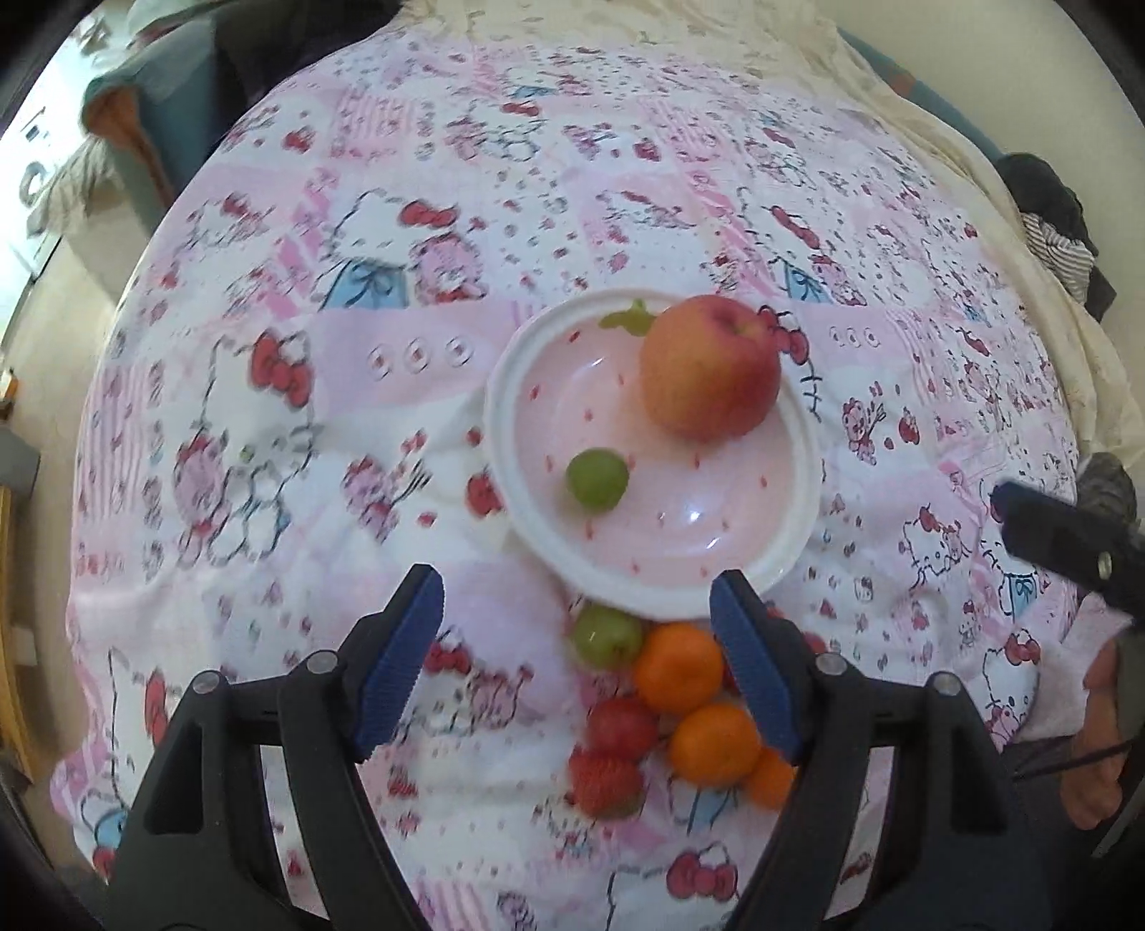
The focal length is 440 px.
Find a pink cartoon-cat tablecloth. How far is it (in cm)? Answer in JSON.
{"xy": [287, 402], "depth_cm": 19.9}
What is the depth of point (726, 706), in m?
0.171
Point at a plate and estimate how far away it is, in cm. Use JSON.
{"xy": [502, 459], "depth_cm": 20.9}
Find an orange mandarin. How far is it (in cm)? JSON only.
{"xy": [678, 667], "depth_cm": 17.5}
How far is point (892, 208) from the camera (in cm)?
41.4
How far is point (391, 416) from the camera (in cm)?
22.3
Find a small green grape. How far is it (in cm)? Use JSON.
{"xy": [598, 479], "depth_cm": 21.2}
